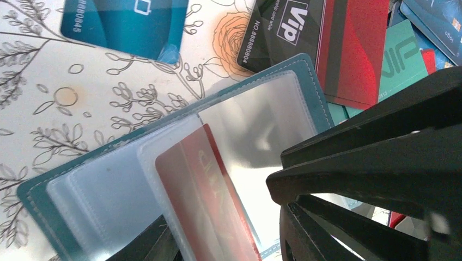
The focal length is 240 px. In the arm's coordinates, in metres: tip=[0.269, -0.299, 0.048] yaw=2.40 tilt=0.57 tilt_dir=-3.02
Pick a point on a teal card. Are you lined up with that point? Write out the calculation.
Teal card: pixel (403, 64)
Where the gripper would land: (210, 191)
Error right in the image ~ 0.152 m
Error up in the image ~ 0.081 m
Image right, in the arm's axes = (cos(yaw), sin(yaw)) = (cos(2.40), sin(2.40)) = (-0.737, 0.675)
Image up, in the arm's axes = (-sin(yaw), cos(yaw)) = (-0.675, -0.737)
Move = error right * image right + error up * image up = 0.152 * (-0.737, 0.675) + 0.081 * (-0.675, -0.737) = (-0.167, 0.043) m
Goal = tip + move = (0.269, -0.299) + (-0.167, 0.043) = (0.102, -0.256) m
Distance to move = sqrt((-0.167)**2 + 0.043**2) = 0.172 m
Lined up (within 0.02 m)? 0.172 >= 0.02, so no
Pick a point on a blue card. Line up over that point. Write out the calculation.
Blue card: pixel (429, 18)
Where the gripper would land: (210, 191)
Error right in the image ~ 0.184 m
Error up in the image ~ 0.121 m
Image right, in the arm's axes = (cos(yaw), sin(yaw)) = (cos(2.40), sin(2.40)) = (-0.737, 0.675)
Image up, in the arm's axes = (-sin(yaw), cos(yaw)) = (-0.675, -0.737)
Move = error right * image right + error up * image up = 0.184 * (-0.737, 0.675) + 0.121 * (-0.675, -0.737) = (-0.217, 0.035) m
Goal = tip + move = (0.269, -0.299) + (-0.217, 0.035) = (0.052, -0.264) m
Distance to move = sqrt((-0.217)**2 + 0.035**2) = 0.220 m
Already lined up (within 0.02 m)? 0.220 >= 0.02, so no
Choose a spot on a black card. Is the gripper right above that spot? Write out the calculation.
Black card: pixel (283, 32)
Where the gripper would land: (210, 191)
Error right in the image ~ 0.048 m
Error up in the image ~ 0.094 m
Image right, in the arm's axes = (cos(yaw), sin(yaw)) = (cos(2.40), sin(2.40)) = (-0.737, 0.675)
Image up, in the arm's axes = (-sin(yaw), cos(yaw)) = (-0.675, -0.737)
Move = error right * image right + error up * image up = 0.048 * (-0.737, 0.675) + 0.094 * (-0.675, -0.737) = (-0.099, -0.037) m
Goal = tip + move = (0.269, -0.299) + (-0.099, -0.037) = (0.170, -0.336) m
Distance to move = sqrt((-0.099)**2 + (-0.037)**2) = 0.106 m
Lined up (within 0.02 m)? 0.106 >= 0.02, so no
